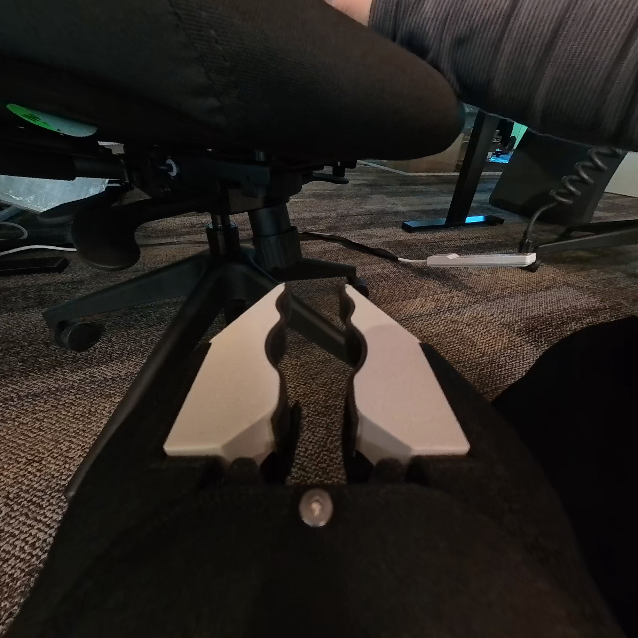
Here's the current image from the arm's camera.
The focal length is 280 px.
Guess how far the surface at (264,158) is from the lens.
Approx. 0.252 m.
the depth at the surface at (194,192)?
Approx. 0.323 m.
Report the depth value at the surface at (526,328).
Approx. 0.699 m.
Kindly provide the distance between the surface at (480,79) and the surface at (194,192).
Approx. 0.313 m.
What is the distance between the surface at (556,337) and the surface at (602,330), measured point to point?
Approx. 0.463 m.
